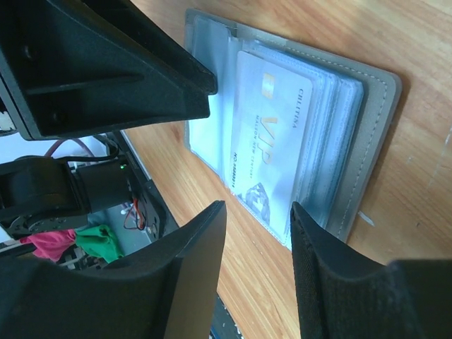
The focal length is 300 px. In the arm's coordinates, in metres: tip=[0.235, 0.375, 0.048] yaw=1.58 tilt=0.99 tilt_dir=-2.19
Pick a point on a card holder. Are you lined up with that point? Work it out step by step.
Card holder: pixel (217, 37)
Where the gripper would land if lowered vertically: (278, 199)
Offset right in the picture ≈ -0.062 m
Offset up in the picture ≈ 0.081 m
Picture right, in the arm's axes = (cos(yaw), sin(yaw)) = (cos(1.58), sin(1.58)) = (-0.009, 1.000)
Picture up, in the arm's axes = (-sin(yaw), cos(yaw)) = (-1.000, -0.009)
Move = offset right * picture right + offset up * picture up = -0.062 * (-0.009, 1.000) + 0.081 * (-1.000, -0.009) = (-0.080, -0.063) m
Goal = tip + move = (0.235, 0.375) + (-0.080, -0.063) = (0.155, 0.312) m
Length of the move = sqrt((-0.080)^2 + (-0.063)^2) = 0.102 m
Lined up (within 0.02 m)? 0.102 >= 0.02, so no
